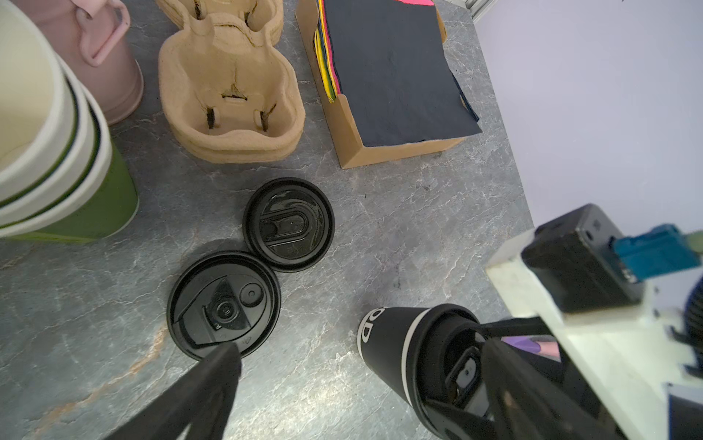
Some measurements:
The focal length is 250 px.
Prompt: Viewing this photo on a small screen that starts at the top and scrolls down, which of the lid at (225, 295) or the bottom green cup at (108, 211) comes into view last?
Response: the lid

Prompt: To help someone find the lid at (225, 295), should I tell them to look right of the bottom green cup at (108, 211) in the image?
Response: yes

Prompt: After turning the printed photo 360 degrees, which side of the bottom green cup at (108, 211) is the lid at (225, 295) on, right or left?
Response: right

